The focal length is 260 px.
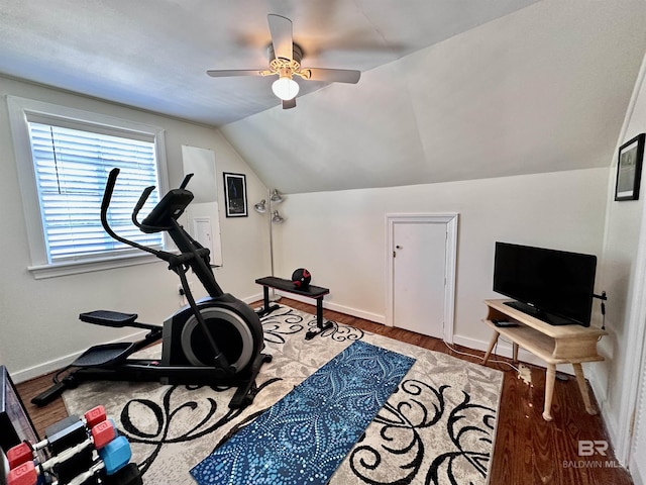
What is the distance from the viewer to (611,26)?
1319 mm

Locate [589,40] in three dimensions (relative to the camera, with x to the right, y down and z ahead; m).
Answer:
(1.44, -1.08, 1.40)

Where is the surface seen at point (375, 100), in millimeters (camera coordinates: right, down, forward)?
(446, -1193, 2188)

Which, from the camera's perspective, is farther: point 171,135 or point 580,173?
point 171,135

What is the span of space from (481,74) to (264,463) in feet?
8.91

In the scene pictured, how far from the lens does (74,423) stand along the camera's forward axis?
899 mm

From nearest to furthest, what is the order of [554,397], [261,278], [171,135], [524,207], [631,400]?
1. [631,400]
2. [554,397]
3. [524,207]
4. [171,135]
5. [261,278]

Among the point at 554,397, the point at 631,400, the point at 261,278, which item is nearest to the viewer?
the point at 631,400

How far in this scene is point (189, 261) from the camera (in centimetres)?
204

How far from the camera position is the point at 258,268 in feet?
13.4

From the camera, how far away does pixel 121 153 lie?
105 inches

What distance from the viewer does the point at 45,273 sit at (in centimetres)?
228

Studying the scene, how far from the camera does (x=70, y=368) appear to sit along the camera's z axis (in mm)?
2377

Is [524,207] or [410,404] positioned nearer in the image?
[410,404]

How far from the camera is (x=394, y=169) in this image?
2.75 metres

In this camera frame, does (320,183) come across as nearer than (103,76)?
No

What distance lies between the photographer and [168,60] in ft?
6.13

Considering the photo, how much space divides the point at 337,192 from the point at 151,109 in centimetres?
226

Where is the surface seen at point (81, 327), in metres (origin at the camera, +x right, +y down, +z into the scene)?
(-2.30, 0.81, 2.47)

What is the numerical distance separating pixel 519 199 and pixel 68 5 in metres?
3.28

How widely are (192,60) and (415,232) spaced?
2.50 m

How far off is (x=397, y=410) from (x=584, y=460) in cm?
99

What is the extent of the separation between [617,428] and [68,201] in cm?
433
